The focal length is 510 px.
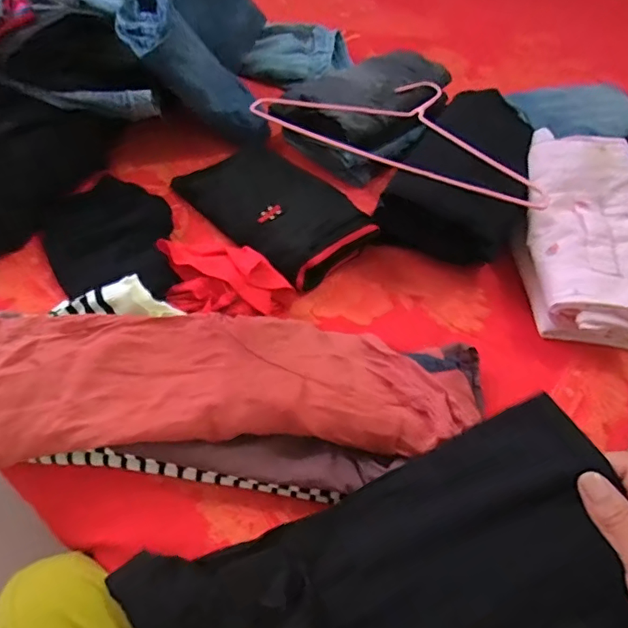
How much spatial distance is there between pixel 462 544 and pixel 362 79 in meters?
0.68

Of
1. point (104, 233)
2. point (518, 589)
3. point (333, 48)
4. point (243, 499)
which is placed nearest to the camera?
point (518, 589)

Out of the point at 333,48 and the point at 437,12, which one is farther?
the point at 437,12

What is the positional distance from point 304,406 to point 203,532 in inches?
5.61

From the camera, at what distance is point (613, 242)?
629 mm

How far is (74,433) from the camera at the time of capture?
0.45 meters

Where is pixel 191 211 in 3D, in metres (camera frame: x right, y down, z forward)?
(-0.175, -0.146, 0.730)

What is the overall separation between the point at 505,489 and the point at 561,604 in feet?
0.27

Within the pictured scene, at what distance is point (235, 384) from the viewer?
18.24 inches

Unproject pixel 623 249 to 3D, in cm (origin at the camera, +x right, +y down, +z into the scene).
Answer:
(38.0, -7.9, 62.9)

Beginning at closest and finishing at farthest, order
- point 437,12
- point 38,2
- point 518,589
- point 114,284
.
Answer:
point 518,589 → point 114,284 → point 38,2 → point 437,12

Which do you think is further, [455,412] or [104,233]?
[104,233]

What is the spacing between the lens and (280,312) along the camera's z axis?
0.61 metres

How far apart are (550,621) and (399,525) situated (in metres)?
0.12

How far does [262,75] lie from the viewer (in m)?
0.94

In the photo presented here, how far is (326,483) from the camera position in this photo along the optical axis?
0.46 m

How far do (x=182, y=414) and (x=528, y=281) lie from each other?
1.580 feet

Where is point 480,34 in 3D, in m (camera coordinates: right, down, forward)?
(0.407, -0.682, 1.246)

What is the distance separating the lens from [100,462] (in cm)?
48.5

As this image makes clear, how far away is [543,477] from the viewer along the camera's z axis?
374 millimetres

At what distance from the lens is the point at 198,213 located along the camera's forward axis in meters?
0.73

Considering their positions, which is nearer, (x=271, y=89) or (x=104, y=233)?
(x=104, y=233)

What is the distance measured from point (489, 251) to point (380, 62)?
1.259ft
